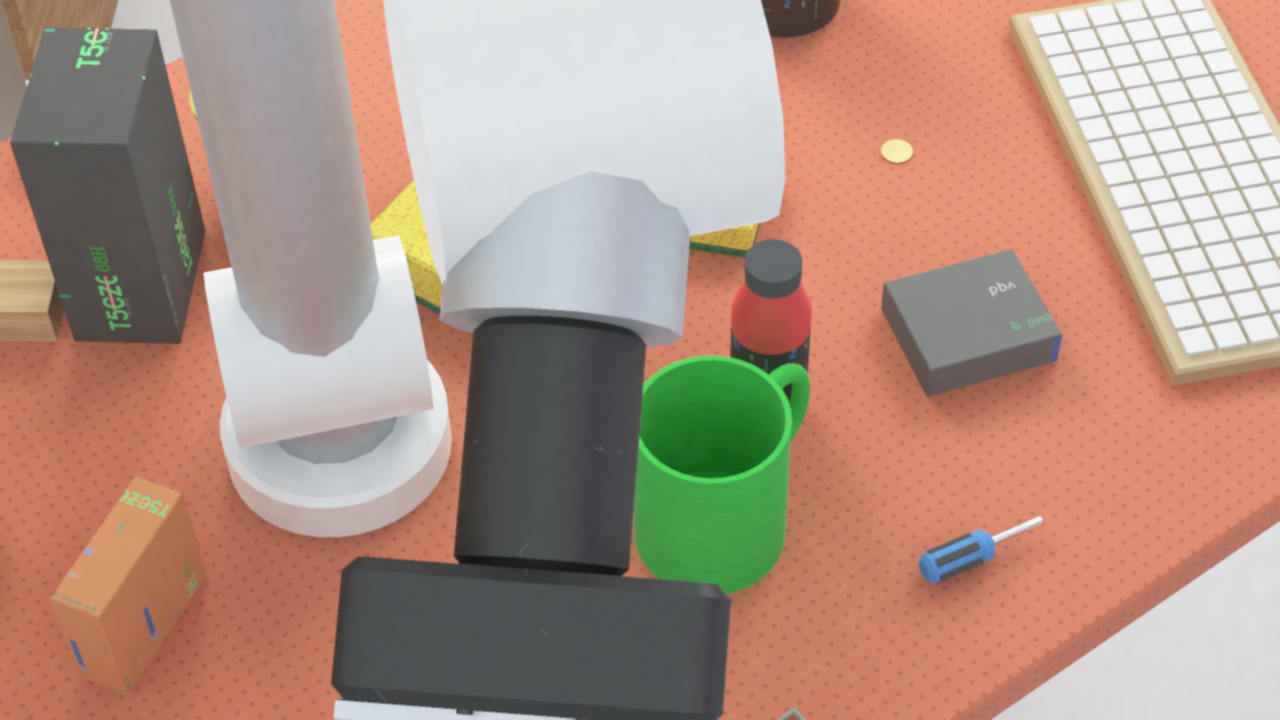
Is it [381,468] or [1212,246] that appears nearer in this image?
[381,468]

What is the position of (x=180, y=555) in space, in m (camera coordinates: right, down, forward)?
(-0.237, 0.101, 1.187)

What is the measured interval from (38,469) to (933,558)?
0.492 meters

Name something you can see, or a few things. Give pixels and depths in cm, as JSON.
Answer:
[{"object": "mug", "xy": [716, 440], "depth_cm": 123.5}]

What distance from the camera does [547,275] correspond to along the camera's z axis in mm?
652

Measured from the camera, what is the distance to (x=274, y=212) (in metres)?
1.080

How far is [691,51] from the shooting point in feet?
2.142

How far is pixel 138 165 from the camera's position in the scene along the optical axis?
1.222m

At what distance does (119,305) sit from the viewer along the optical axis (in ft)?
4.265

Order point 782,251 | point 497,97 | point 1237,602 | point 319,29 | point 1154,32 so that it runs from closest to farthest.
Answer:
point 497,97, point 319,29, point 782,251, point 1154,32, point 1237,602

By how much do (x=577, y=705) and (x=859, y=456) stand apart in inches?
25.25

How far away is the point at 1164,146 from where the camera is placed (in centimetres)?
138.9

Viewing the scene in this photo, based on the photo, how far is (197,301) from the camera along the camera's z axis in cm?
134.6

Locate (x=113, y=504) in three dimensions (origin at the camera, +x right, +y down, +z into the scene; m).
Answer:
(-0.287, 0.079, 1.255)

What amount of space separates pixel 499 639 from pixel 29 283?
2.479ft

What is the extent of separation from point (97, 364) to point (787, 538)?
409 millimetres

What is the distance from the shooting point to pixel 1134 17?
57.49 inches

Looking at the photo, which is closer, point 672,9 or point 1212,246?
point 672,9
